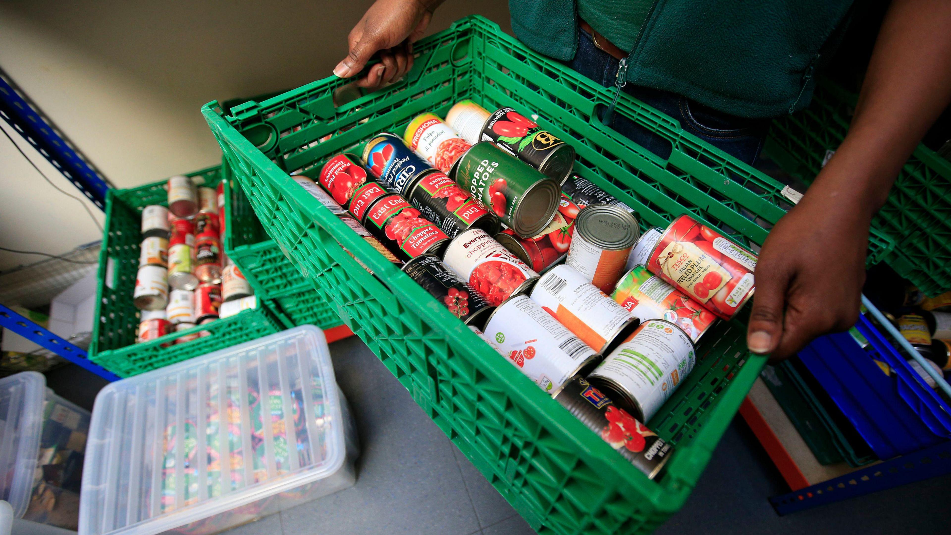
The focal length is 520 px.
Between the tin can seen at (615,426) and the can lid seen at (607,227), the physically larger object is the tin can.
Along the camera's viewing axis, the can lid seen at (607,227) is 56.7 centimeters out.
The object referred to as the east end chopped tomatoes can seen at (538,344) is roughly 9.9 centimeters long.
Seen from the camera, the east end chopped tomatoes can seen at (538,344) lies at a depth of 47.2 centimeters.
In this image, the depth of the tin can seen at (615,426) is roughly 43.0 centimeters.
